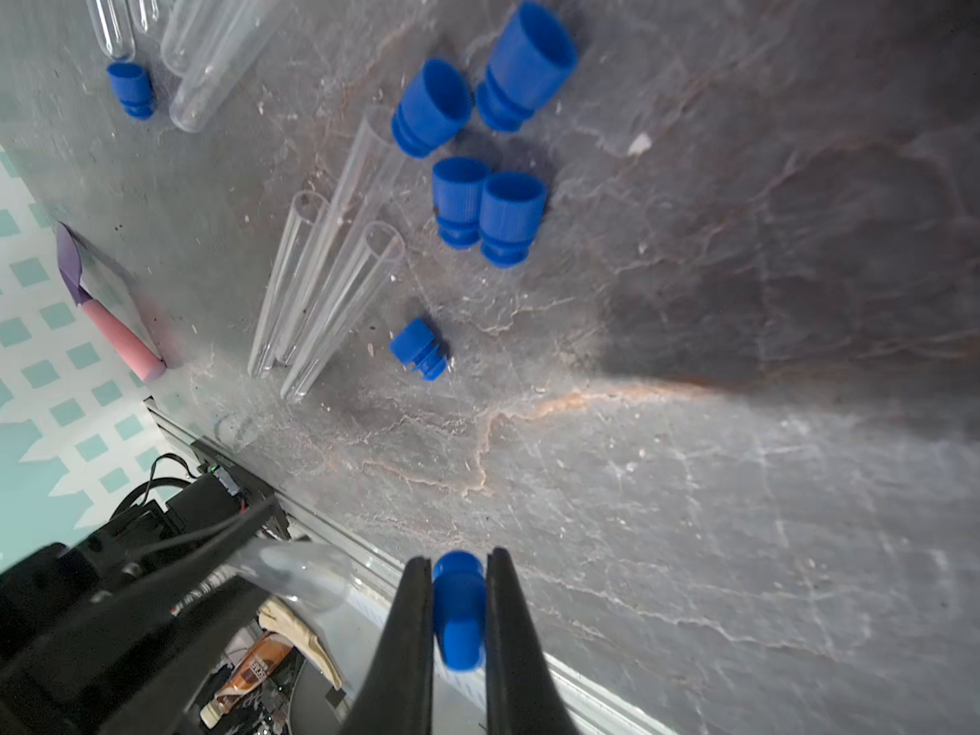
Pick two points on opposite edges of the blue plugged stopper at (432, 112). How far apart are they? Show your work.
Physical size ≈ 1.6 cm
Edge pixels: (405, 91), (458, 132)
Size in pixels = sqrt((458 - 405)^2 + (132 - 91)^2) = 67 px
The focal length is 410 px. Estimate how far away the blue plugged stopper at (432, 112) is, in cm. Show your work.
Distance from the camera = focal length * physical size / size in pixels = 410 * 1.6 / 67 = 9.8 cm
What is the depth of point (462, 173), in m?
0.106
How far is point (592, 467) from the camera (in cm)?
13.9
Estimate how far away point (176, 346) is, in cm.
39.8
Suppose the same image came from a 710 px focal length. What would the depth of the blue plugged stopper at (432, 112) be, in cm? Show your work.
Distance from the camera = focal length * physical size / size in pixels = 710 * 1.6 / 67 = 17.0 cm
